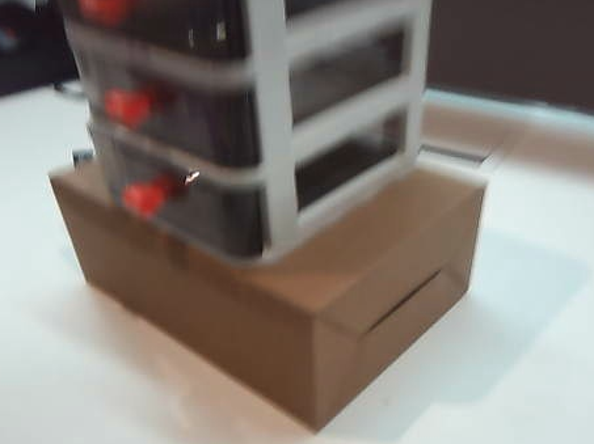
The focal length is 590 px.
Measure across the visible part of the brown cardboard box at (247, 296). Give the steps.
Physical size ~ 24.7 cm
Edges: (111, 294), (457, 301)
Size in pixels = sqrt((457 - 111)**2 + (301 - 294)**2) = 346 px
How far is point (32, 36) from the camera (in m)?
0.894
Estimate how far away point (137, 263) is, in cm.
38.0
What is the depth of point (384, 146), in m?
0.376
